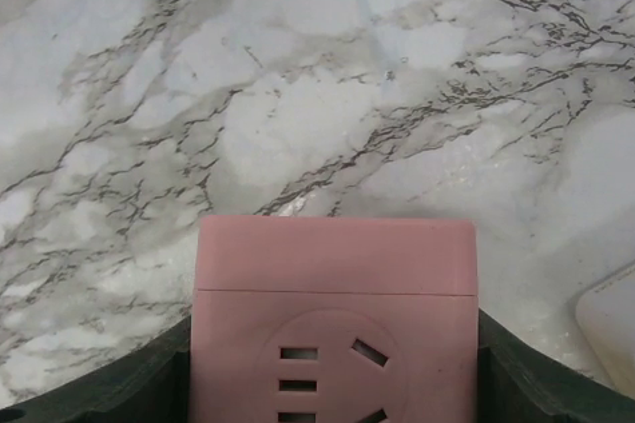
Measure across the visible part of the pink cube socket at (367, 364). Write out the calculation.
Physical span: about 5.6 cm
Endpoints: (191, 361), (476, 367)
Apparent span = sqrt((476 - 191)^2 + (367 - 361)^2) = 285 px
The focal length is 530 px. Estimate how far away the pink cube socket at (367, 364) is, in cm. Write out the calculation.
Distance = focal length * physical span / apparent span = 530 * 5.6 / 285 = 10.4 cm
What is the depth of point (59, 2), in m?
0.22
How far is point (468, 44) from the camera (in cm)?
20.3
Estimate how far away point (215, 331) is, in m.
0.10
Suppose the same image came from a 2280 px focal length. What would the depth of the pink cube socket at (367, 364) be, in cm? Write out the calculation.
Distance = focal length * physical span / apparent span = 2280 * 5.6 / 285 = 44.8 cm
